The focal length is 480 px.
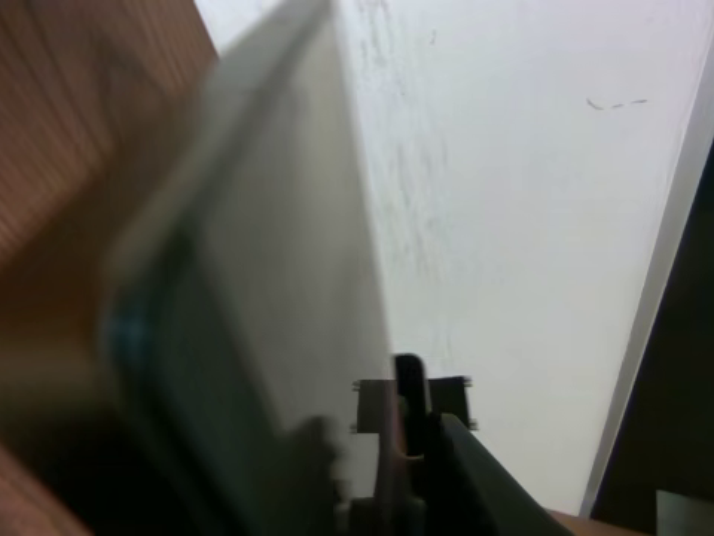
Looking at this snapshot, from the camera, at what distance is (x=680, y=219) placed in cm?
38.8

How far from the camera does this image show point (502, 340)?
23.20 inches

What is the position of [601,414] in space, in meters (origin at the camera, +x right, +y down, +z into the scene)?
(0.335, 0.201, 0.654)

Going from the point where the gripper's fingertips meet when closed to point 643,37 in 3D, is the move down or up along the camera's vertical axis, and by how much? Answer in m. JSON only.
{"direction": "up", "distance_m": 0.179}

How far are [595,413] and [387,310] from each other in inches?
12.85

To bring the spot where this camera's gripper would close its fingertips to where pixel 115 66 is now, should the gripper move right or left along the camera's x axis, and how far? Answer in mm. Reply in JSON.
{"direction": "left", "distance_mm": 159}

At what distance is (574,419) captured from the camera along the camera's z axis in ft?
2.237

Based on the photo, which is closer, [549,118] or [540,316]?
[549,118]

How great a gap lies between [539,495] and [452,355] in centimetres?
49.7

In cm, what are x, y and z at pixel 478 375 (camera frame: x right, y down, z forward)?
(16.9, 15.0, 67.0)

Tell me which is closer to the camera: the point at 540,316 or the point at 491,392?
the point at 540,316

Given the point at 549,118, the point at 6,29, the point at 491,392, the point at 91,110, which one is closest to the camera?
the point at 6,29

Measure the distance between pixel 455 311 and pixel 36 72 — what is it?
0.452m

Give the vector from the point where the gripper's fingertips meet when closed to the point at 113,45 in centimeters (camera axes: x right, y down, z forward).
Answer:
(-15.9, -17.9, 22.0)

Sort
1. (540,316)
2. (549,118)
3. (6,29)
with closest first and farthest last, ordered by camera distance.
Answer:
(6,29), (549,118), (540,316)

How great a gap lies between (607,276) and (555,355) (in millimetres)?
157

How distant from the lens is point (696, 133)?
0.332 metres

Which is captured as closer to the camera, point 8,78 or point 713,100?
point 8,78

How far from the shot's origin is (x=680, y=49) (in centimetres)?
29.8

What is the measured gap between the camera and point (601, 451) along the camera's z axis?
733mm

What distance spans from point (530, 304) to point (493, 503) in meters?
0.492

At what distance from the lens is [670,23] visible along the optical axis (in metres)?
0.291

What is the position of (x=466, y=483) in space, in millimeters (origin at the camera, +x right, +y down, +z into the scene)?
(15, 30, 67)

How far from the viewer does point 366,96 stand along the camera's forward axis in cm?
39.4

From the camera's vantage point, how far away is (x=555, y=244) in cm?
44.9

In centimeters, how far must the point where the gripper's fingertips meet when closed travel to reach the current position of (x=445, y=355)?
57.4
